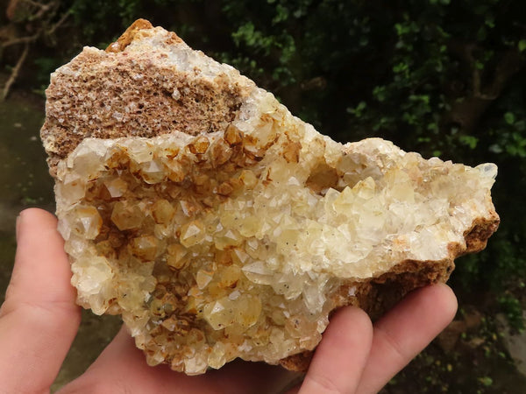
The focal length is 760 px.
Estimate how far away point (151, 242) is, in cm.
24.6
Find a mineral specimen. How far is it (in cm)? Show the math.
Location: (238, 209)
Opposite edges: (48, 153), (451, 269)
Apparent size = √((451 - 48)² + (269 - 153)²) = 419 px
Actual size ≈ 13.7 cm
Distance from the camera = focal length × actual size / apparent size = 760 × 13.7 / 419 = 24.8 cm
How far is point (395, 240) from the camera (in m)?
0.241
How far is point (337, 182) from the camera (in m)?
0.261
